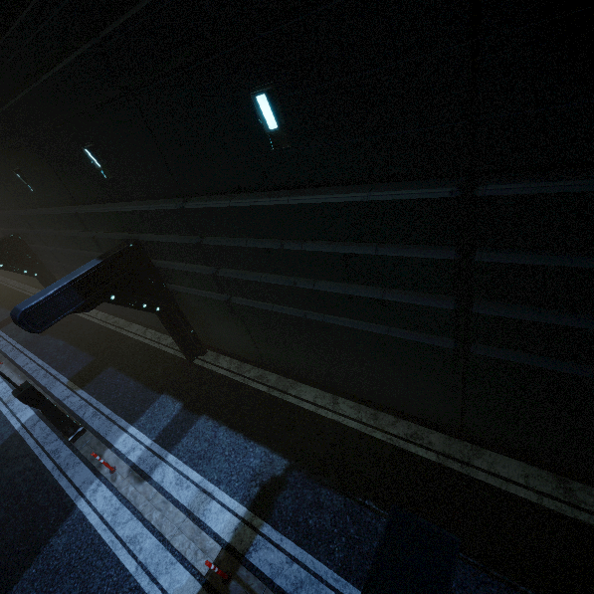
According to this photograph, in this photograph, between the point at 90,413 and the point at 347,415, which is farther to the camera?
the point at 90,413

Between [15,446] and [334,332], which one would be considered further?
[15,446]

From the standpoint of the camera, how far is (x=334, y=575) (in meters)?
6.04

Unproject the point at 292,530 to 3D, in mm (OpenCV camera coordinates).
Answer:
(-101, 4971, 6808)

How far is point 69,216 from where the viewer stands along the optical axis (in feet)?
37.3

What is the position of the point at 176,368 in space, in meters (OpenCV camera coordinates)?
(-4.54, 2.71, 12.03)

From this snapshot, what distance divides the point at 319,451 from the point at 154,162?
26.1ft

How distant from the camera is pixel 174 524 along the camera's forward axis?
24.7 feet

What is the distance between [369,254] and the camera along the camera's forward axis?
5351mm

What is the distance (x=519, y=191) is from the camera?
369 centimetres

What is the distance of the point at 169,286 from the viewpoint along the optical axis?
10655 mm

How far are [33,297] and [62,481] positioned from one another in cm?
562

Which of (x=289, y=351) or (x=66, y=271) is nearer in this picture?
(x=289, y=351)

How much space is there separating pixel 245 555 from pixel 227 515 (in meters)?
0.94

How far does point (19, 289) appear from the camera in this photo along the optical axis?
2478 cm

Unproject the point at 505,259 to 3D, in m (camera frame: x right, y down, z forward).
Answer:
(2.78, -0.50, 4.25)

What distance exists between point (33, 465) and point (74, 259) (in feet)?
27.1

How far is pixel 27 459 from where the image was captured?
34.3ft

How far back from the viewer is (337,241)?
5818mm

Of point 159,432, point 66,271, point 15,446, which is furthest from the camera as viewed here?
point 66,271

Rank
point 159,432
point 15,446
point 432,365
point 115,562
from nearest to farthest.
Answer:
1. point 432,365
2. point 115,562
3. point 159,432
4. point 15,446

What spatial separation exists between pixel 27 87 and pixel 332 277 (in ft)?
30.4

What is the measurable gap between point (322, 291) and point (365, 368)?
255 centimetres
